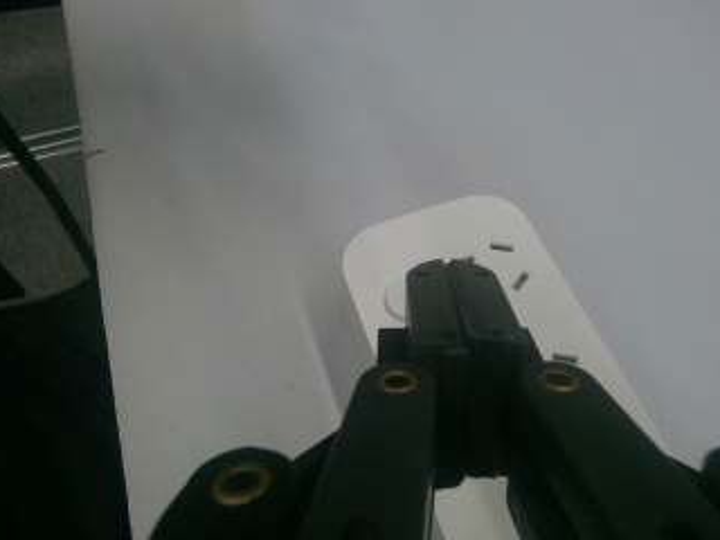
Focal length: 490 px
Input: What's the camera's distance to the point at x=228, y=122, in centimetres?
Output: 24.2 cm.
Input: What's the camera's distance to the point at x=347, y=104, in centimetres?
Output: 24.6 cm.
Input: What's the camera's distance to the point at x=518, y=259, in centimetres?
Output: 16.1 cm.
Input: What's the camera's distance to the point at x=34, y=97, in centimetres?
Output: 130.8 cm.
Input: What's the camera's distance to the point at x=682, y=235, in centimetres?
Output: 20.1 cm.
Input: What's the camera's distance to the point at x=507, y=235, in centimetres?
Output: 16.6 cm.
